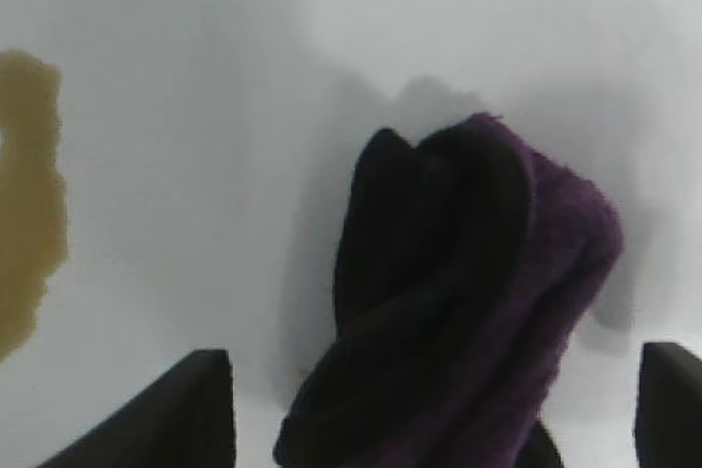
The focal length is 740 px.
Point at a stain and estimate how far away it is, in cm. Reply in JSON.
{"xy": [9, 203], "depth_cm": 16.3}
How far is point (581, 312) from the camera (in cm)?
12.6
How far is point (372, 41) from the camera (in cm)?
14.6
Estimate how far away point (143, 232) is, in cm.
16.0
